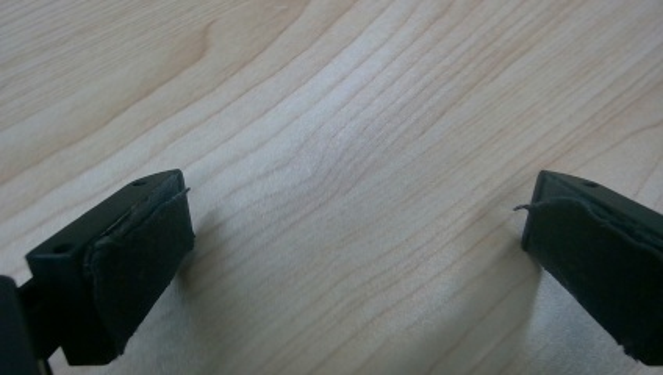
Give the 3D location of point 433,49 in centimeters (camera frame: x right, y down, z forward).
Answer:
(3.8, -5.1, 12.5)

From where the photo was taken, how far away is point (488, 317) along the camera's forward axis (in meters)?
0.09

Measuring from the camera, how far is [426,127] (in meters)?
0.11

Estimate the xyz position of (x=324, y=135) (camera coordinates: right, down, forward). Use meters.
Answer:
(-0.002, -0.017, 0.110)

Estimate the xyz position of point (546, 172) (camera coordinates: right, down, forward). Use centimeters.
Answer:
(4.9, -0.3, 7.6)

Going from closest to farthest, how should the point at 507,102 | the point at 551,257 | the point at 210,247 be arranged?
the point at 551,257 → the point at 210,247 → the point at 507,102

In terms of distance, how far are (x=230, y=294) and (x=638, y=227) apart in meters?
0.09

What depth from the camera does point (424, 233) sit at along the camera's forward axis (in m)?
0.10

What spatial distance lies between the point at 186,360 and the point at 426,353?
6.0 centimetres

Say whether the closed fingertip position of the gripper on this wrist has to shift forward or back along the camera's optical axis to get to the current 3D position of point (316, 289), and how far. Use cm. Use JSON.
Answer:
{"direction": "back", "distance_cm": 2.1}

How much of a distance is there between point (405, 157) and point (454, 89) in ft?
0.11

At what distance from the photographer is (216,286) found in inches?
3.57

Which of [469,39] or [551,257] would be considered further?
[469,39]

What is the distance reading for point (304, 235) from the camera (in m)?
0.10

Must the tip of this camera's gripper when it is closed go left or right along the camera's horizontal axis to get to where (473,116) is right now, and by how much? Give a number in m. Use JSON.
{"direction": "right", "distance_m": 0.037}

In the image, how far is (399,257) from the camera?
9.4cm

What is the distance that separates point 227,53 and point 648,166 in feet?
0.48

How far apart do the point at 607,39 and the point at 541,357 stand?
12.0cm

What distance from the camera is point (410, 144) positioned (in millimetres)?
109

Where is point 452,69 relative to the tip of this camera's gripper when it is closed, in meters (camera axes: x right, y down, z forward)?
(0.033, -0.044, 0.009)

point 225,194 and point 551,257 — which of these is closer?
point 551,257

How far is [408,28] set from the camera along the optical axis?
0.13 metres

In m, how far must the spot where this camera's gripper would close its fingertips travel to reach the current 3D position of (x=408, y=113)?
0.03

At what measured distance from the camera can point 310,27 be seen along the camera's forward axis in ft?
0.42

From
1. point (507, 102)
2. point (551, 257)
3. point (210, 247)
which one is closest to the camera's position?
point (551, 257)

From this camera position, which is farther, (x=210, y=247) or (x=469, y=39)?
(x=469, y=39)

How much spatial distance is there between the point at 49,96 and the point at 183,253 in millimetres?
80
